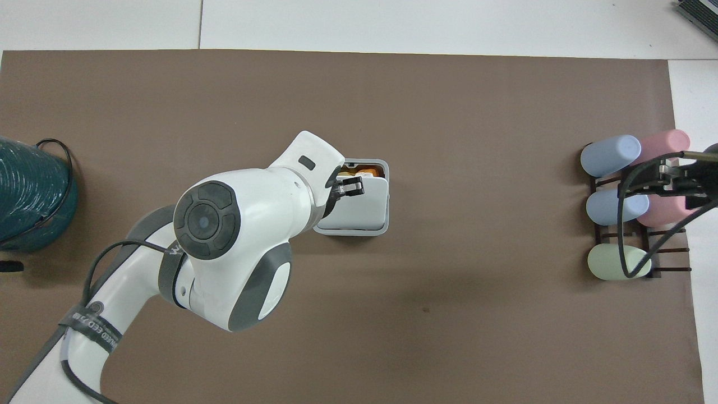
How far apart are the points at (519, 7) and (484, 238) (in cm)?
58.8
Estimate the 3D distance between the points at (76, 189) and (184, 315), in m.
0.383
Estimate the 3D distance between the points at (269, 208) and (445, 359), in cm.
63.4
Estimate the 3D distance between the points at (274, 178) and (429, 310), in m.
0.572
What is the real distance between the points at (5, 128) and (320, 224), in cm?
79.3
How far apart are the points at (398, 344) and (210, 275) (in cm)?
58.0
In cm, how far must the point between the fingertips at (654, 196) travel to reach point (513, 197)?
36.1
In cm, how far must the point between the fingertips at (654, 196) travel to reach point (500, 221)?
36.6
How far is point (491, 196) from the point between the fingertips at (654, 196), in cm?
37.1
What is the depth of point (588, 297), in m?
0.854
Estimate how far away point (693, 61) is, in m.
0.933
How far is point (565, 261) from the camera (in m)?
0.862
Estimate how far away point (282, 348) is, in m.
0.834
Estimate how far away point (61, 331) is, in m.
0.365
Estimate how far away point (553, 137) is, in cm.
90.0
